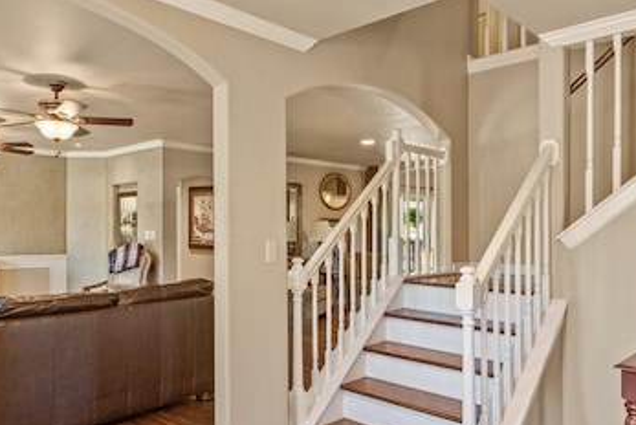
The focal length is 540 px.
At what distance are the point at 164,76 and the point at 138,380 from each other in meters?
2.36

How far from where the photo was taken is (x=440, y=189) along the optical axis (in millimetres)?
4388

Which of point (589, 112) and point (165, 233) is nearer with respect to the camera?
point (589, 112)

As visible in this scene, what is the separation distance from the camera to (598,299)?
3022 millimetres

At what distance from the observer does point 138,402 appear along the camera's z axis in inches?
142

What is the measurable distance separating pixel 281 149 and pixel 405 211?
1.19 meters

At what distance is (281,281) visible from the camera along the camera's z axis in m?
3.02

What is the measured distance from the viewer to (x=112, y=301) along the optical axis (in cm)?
353

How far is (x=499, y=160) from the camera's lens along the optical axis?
4546mm

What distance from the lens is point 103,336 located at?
3.40 m

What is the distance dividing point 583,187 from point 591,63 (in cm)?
68

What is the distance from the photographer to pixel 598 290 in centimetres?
303

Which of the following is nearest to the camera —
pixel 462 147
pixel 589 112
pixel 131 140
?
pixel 589 112

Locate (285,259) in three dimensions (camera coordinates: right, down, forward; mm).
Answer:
(-198, 267, 3051)

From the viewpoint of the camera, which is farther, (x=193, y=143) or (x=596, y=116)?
(x=193, y=143)

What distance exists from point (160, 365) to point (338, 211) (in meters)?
5.76

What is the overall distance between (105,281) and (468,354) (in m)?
6.27

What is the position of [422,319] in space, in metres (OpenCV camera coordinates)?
(0.62, 0.67, 3.42)

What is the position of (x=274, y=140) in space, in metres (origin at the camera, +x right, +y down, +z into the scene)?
(-0.25, -0.39, 2.98)

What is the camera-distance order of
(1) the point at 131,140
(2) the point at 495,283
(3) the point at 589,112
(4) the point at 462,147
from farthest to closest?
(1) the point at 131,140
(4) the point at 462,147
(3) the point at 589,112
(2) the point at 495,283

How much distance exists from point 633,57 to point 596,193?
30.4 inches

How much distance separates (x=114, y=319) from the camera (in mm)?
3472

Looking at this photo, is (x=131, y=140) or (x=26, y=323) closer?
(x=26, y=323)
